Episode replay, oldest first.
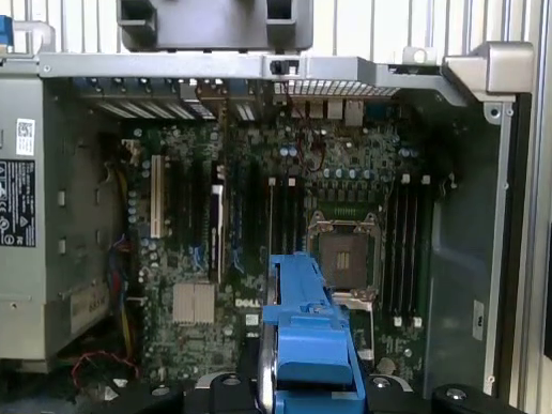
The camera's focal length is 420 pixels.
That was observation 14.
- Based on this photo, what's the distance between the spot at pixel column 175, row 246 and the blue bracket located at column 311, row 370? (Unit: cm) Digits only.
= 36.9
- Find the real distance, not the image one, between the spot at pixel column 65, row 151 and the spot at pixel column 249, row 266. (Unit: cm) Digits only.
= 21.3
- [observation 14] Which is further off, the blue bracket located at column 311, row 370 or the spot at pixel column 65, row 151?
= spot at pixel column 65, row 151
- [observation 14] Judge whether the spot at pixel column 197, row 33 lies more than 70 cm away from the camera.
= No.
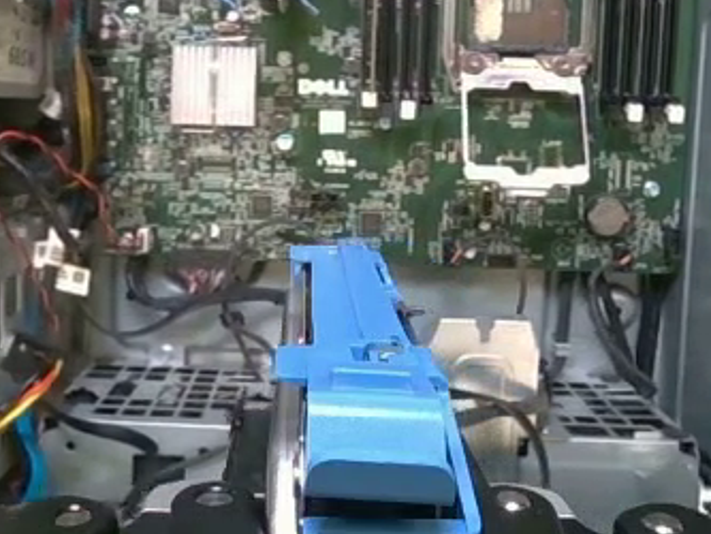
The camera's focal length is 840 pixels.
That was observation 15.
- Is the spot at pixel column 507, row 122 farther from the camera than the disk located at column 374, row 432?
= Yes.
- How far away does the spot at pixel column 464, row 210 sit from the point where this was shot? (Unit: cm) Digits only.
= 45.0
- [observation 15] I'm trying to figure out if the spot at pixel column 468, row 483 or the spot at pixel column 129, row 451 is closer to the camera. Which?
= spot at pixel column 468, row 483
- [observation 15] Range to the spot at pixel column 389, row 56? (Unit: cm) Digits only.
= 43.2
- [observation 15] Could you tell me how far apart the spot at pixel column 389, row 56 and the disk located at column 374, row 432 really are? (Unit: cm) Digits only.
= 35.4
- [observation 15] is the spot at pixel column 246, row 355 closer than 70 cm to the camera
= Yes.
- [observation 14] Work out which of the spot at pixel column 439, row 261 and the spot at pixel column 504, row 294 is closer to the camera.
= spot at pixel column 504, row 294
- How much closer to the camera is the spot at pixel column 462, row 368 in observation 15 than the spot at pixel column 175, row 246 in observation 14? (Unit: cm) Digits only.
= 6.8
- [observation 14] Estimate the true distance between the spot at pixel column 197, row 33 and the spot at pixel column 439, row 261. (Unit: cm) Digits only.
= 34.9
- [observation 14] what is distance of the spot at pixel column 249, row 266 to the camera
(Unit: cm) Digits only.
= 44.9
